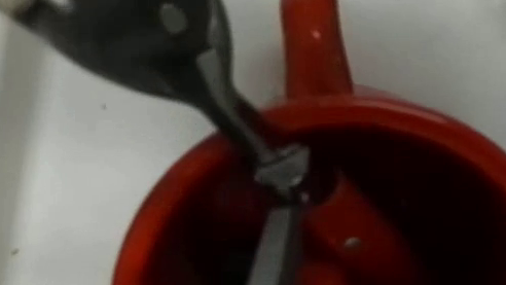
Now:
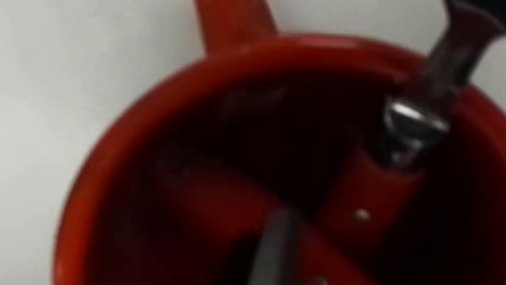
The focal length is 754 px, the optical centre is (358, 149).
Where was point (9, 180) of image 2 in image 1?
out of view
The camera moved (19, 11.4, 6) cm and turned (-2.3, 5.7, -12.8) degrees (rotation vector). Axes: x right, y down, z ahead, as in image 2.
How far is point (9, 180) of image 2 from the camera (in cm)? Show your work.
In image 1: out of view, so can't triangulate
Depth ≈ 20.4 cm
